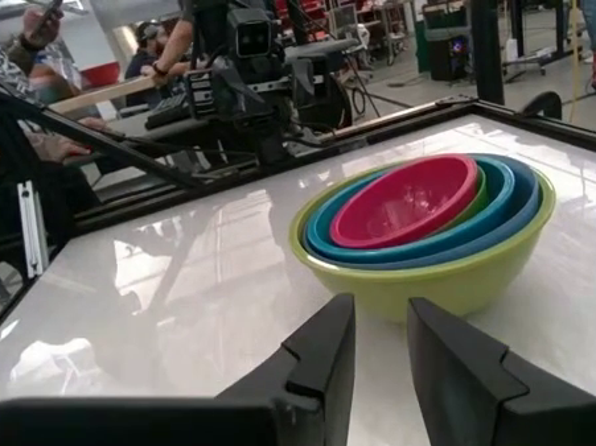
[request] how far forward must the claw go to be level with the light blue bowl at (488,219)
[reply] 15.0 centimeters
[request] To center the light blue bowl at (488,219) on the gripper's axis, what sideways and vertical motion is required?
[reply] right 7.6 centimeters, down 2.3 centimeters
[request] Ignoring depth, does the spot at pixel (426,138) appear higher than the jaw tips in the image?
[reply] yes
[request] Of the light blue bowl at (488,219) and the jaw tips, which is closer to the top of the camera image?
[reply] the light blue bowl at (488,219)
